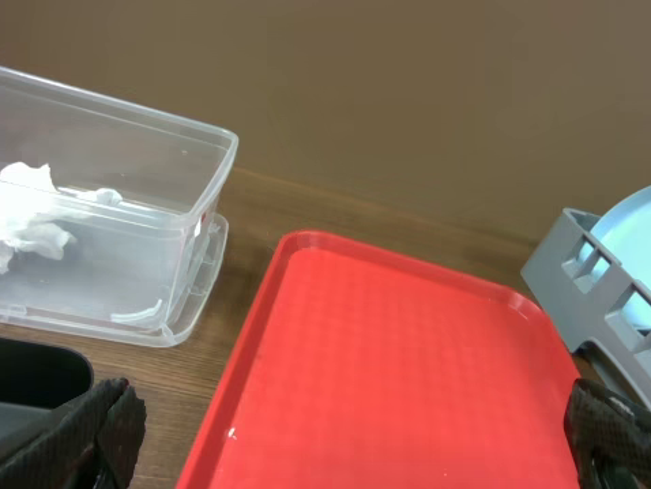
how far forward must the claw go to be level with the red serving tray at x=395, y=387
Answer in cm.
18.7
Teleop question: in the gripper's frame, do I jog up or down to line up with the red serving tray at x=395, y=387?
down
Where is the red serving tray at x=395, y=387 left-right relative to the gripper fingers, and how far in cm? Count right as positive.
+3.0
